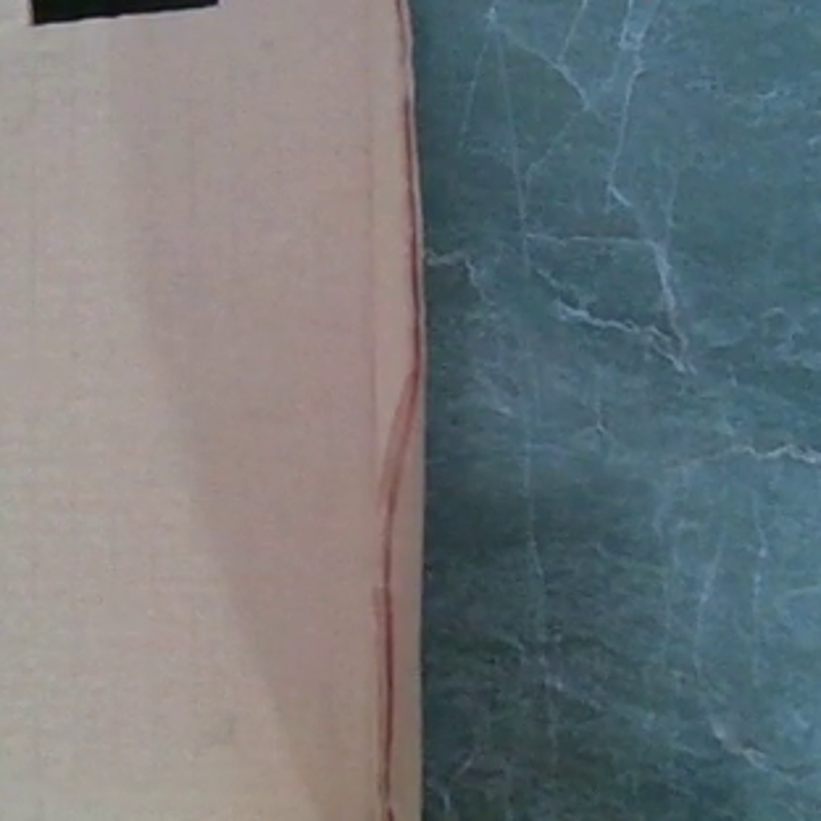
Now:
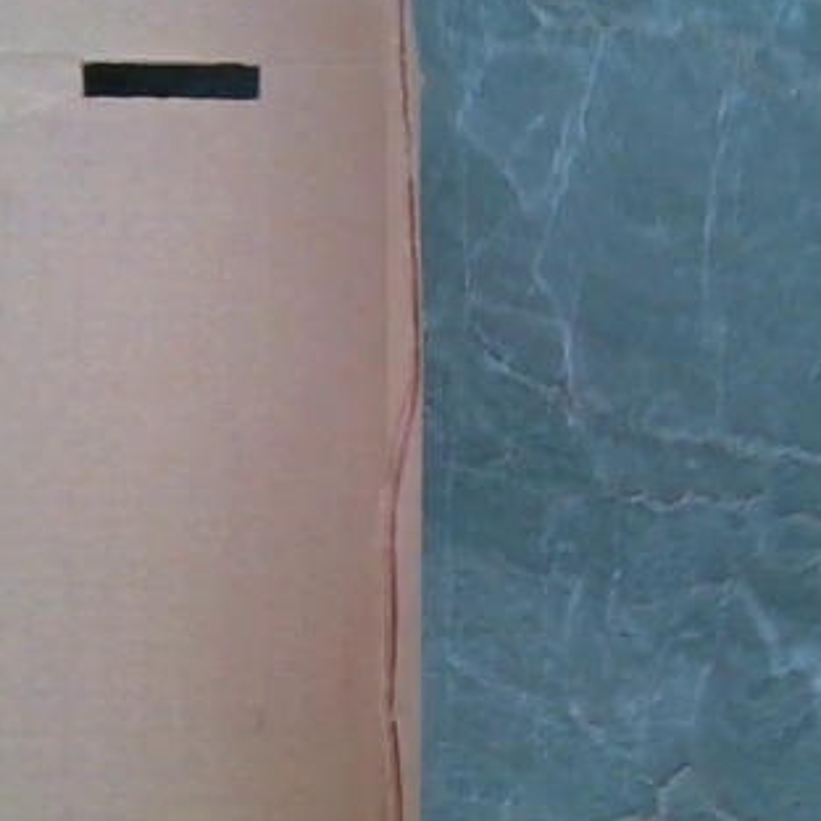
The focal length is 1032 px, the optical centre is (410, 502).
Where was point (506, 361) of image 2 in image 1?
[584, 306]
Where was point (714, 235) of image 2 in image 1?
out of view
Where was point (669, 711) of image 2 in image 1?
out of view
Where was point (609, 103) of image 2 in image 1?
out of view
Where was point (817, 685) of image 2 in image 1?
out of view
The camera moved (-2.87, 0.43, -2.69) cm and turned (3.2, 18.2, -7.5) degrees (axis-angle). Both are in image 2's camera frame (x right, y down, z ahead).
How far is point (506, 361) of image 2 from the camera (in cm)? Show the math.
In image 1: (584, 306)
Lens distortion: small
With the camera's turn undone = (584, 306) rotated by (-3.2, -18.2, 7.5) degrees = (274, 369)
Shift in x = 274 - 506 = -232 px
Pixels from centre = 274 - 410 = -136 px
Depth = (focal length · move right - pixels from centre · move ahead) / shift = (1032 · (-2.87) - (-136) · (-2.69)) / (-232) = (-2961.84 - 365.84) / (-232) = -3327.68 / (-232) = 14.3 cm
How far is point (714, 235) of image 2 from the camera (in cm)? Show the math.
In image 1: out of view, so can't triangulate
Depth ≈ 15.4 cm
